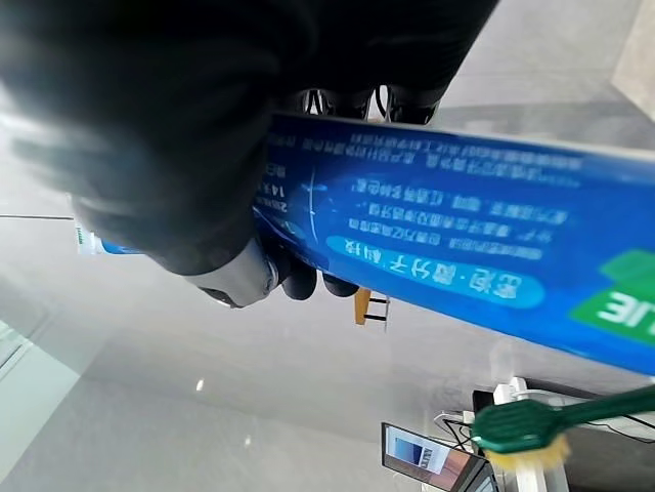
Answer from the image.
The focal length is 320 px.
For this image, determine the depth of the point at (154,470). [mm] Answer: 1297 millimeters
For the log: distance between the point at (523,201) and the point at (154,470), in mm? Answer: 1647 millimeters
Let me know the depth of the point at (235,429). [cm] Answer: 134.7 centimeters
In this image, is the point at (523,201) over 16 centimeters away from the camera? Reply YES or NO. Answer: NO
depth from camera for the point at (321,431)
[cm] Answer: 129.0 centimeters
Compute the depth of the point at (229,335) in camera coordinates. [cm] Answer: 95.5 centimeters
